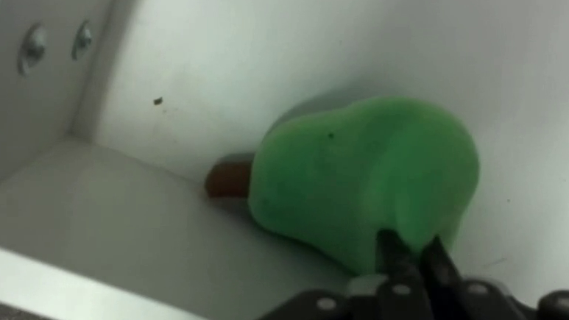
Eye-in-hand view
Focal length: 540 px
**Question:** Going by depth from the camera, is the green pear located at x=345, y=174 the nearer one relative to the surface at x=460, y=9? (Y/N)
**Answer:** Y.

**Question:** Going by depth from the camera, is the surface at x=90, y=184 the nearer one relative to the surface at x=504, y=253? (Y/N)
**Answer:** Y.

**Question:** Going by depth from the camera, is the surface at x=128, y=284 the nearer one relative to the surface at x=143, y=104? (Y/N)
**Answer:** Y.

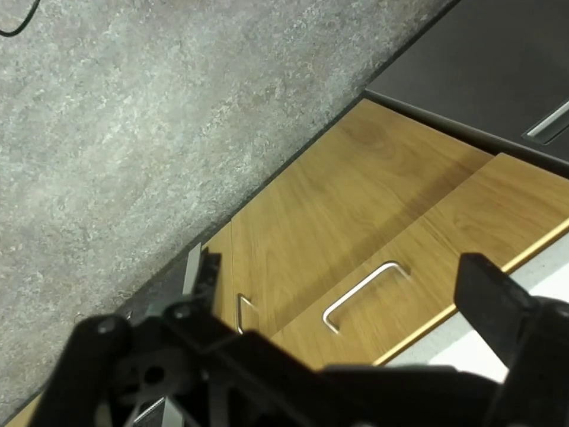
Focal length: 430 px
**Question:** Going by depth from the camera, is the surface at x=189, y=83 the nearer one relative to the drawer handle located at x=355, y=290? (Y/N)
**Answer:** N.

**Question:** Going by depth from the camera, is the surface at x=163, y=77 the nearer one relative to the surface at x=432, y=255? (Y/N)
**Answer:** N.

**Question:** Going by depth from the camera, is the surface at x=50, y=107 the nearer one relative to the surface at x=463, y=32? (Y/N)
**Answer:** N.

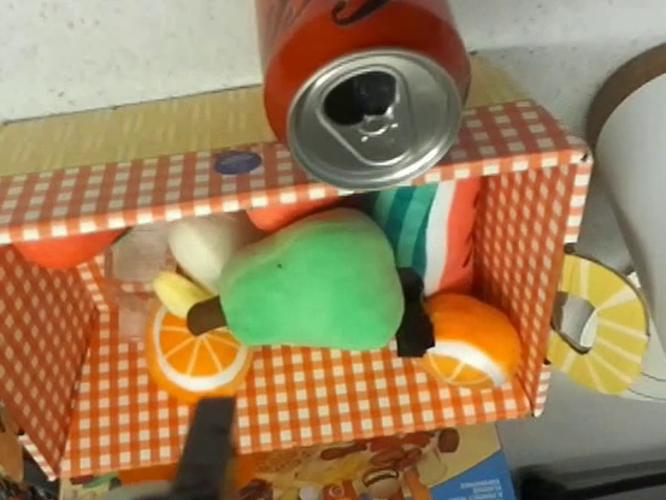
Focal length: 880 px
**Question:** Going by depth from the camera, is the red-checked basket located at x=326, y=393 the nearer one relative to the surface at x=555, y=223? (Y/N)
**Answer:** N.

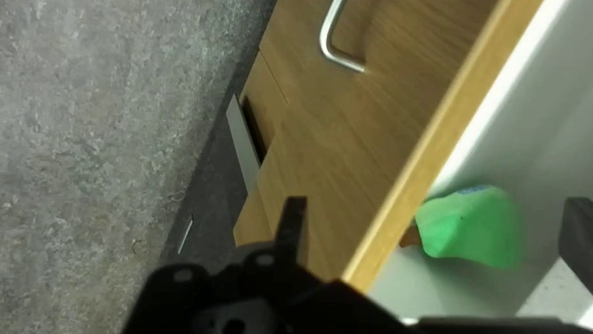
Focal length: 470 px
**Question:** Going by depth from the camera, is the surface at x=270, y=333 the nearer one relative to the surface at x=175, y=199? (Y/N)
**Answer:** Y.

